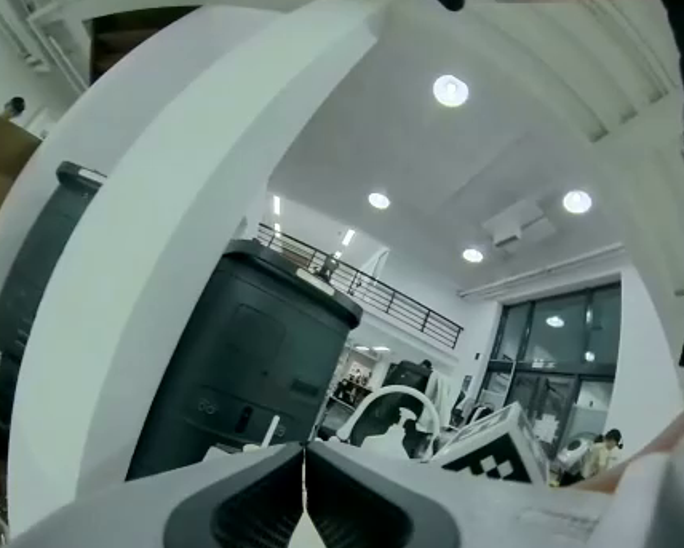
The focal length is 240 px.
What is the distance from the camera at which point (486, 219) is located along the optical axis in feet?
17.336

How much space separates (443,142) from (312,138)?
8.528 ft

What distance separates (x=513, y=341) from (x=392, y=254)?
13.004 feet

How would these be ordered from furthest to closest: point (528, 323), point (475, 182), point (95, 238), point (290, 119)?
1. point (528, 323)
2. point (475, 182)
3. point (290, 119)
4. point (95, 238)

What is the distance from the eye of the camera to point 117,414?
291mm

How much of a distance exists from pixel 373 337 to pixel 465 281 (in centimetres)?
339.3

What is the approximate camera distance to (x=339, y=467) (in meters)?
0.069

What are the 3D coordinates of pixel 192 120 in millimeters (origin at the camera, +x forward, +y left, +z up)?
(408, 284, 326)

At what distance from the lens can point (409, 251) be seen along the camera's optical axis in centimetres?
713.1

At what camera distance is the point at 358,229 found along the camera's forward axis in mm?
6918

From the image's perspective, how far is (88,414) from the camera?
0.218 m

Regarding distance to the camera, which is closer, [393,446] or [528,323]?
[393,446]

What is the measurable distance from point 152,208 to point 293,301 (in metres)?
0.450

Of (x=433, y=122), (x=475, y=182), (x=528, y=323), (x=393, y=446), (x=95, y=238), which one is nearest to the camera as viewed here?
(x=95, y=238)

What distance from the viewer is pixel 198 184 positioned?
37.4 centimetres

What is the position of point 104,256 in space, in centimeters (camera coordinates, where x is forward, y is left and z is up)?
(29.9, 39.3, 5.0)

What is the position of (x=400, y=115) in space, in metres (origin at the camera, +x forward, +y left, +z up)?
(4.151, -1.094, 2.871)

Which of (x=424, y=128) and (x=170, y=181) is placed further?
(x=424, y=128)

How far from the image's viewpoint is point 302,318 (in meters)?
0.715

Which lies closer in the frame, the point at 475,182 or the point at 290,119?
the point at 290,119

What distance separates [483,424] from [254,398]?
0.620m

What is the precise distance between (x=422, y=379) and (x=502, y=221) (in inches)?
210.20

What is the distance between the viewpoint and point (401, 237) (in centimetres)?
678.4
